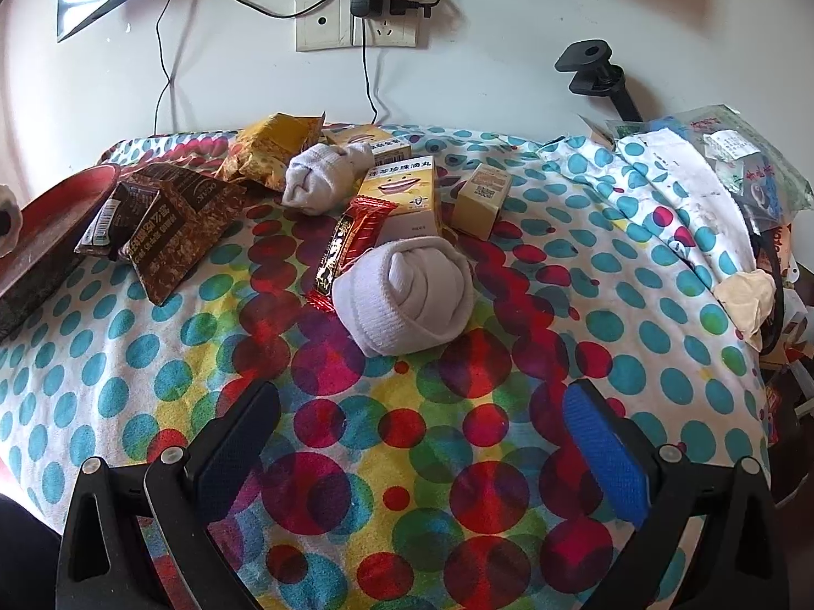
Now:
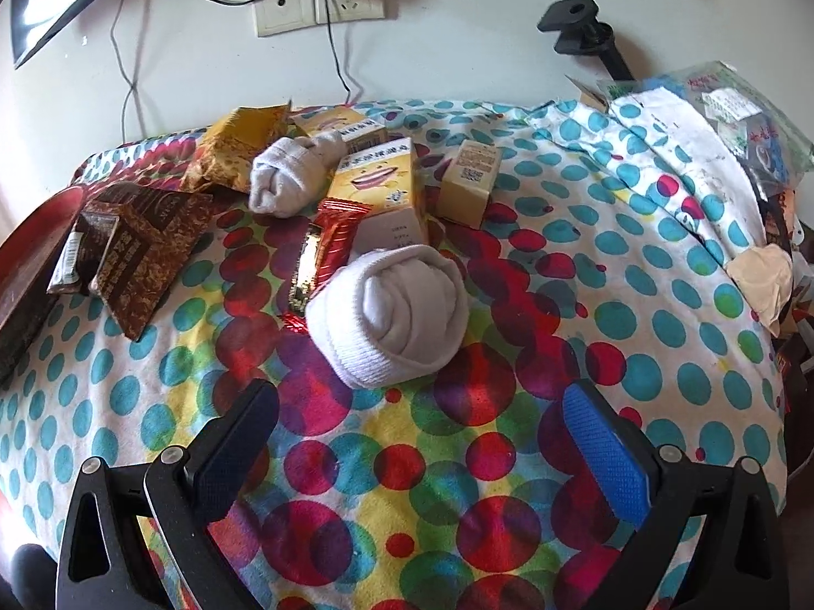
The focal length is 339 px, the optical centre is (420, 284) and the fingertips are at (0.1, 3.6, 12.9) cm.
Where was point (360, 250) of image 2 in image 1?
[385, 240]
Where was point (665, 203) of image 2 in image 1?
[659, 232]
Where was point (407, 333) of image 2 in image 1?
[422, 304]
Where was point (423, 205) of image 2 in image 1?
[440, 216]
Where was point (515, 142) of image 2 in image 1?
[526, 172]
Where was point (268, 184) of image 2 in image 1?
[302, 182]
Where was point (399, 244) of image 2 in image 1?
[420, 236]
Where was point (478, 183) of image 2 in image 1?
[489, 199]
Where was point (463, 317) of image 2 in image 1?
[468, 305]
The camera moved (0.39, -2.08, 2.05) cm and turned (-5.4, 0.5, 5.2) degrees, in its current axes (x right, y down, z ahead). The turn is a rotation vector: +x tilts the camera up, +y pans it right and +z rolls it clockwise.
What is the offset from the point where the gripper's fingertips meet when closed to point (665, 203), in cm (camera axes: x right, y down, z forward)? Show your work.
In image 1: (659, 232)
Lens distortion: too large to triangulate
Estimated depth ≈ 20.9 cm
Right of the camera ≈ 19.1 cm
Down from the camera ≈ -6.4 cm
Offset = (right, down, depth) - fingertips = (19.1, -6.4, 20.9) - (0.1, 3.6, 12.9) = (19.0, -10.0, 8.0) cm
Is that point where the fingertips would close? no
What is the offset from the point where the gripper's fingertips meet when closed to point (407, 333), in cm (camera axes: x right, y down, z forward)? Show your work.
In image 1: (422, 304)
Lens distortion: small
With the camera's turn undone = (422, 304) rotated by (5.4, -0.5, -5.2) degrees = (419, 272)
Disparity in y = 272 - 333 = -61 px
Pixels from centre = 272 - 284 = -12 px
Depth = (focal length × move down - pixels from centre × move ahead) / disparity = (339 × (-2.08) - (-12) × 2.05) / (-61) = (-705.12 - (-24.6)) / (-61) = -680.52 / (-61) = 11.2 cm
Right of the camera = (x - centre x) × depth / focal length = (407 - 420) × 11.2 / 339 = -0.4 cm
Down from the camera = (y - centre y) × depth / focal length = (333 - 284) × 11.2 / 339 = 1.6 cm
Offset = (right, down, depth) - fingertips = (-0.4, 1.6, 11.2) - (0.1, 3.6, 12.9) = (-0.5, -2.0, -1.7) cm
Is that point where the fingertips would close? no
